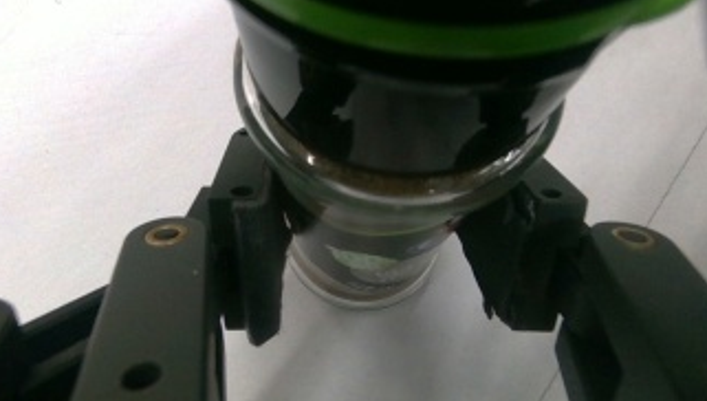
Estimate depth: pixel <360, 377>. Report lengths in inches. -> Somewhere near 4.7 in.
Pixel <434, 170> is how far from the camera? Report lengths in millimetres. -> 45 mm, roughly.
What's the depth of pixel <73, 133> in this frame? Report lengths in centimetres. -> I'd estimate 14.0 cm.
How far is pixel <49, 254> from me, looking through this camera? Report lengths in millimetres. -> About 126 mm from the camera.
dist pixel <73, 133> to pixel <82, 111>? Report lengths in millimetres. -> Just about 8 mm.
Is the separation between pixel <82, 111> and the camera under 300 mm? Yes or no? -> yes
